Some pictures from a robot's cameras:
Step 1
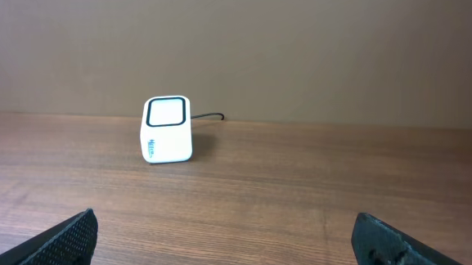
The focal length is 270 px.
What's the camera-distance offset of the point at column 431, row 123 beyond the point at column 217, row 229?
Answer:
10 inches
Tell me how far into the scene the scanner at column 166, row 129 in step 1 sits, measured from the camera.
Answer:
18 inches
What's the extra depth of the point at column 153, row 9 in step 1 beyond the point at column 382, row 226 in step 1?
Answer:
18 inches
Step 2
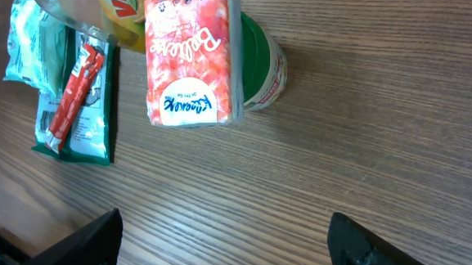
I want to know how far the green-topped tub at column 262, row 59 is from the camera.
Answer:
6 inches
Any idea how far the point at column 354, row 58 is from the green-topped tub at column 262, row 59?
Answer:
4 inches
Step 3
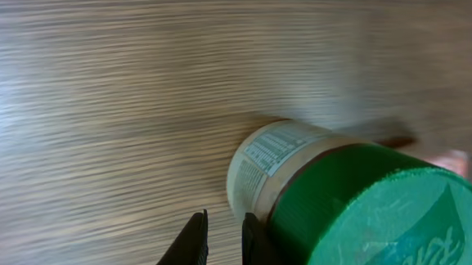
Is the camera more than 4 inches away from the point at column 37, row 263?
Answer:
Yes
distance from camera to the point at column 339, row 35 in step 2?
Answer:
8 inches
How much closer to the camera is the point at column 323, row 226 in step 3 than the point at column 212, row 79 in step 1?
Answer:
21 inches
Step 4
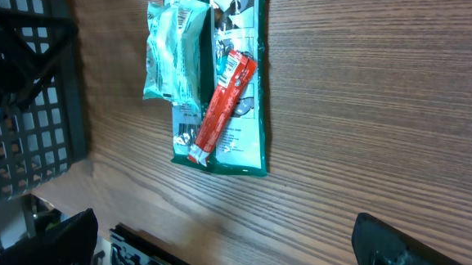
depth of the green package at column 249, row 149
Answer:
12 inches
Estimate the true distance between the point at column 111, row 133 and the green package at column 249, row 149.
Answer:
11 inches
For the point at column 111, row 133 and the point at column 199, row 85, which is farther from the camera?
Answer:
The point at column 111, row 133
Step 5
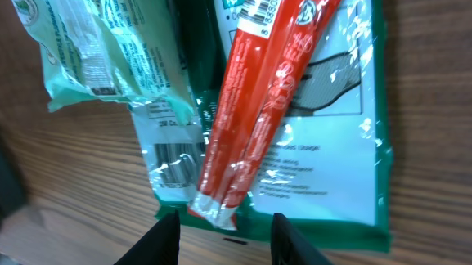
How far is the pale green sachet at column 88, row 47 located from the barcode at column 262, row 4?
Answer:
3 inches
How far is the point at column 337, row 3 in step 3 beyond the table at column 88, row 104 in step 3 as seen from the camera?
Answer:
1 inch
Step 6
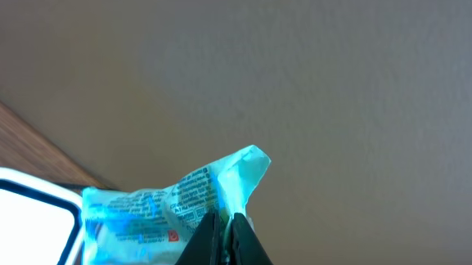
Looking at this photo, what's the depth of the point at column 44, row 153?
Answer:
11 inches
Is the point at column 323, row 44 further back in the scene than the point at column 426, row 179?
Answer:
No
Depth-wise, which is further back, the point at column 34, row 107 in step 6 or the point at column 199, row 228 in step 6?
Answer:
The point at column 34, row 107 in step 6
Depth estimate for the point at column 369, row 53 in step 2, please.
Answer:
8 inches
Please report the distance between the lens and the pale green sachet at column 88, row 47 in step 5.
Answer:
4 inches
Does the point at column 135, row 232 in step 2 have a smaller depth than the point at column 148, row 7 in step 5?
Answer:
No
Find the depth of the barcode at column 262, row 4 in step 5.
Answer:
4 inches
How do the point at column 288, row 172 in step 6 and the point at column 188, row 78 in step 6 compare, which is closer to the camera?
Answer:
The point at column 188, row 78 in step 6
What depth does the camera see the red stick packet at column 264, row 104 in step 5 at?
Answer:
4 inches
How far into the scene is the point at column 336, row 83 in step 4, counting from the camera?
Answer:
10 inches
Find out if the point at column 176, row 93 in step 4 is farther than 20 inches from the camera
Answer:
No
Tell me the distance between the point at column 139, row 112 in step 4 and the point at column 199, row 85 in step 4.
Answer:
6 inches
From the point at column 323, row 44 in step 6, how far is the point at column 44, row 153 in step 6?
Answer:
12 inches
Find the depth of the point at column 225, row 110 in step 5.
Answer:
4 inches
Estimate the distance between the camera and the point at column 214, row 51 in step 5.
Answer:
5 inches
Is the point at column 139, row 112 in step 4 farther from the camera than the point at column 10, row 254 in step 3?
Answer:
Yes
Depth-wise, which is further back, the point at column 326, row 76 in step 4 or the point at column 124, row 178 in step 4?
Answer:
The point at column 124, row 178 in step 4
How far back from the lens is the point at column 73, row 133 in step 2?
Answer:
13 inches
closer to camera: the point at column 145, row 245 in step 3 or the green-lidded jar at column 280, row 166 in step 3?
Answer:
The green-lidded jar at column 280, row 166 in step 3
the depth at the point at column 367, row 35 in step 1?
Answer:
21 inches
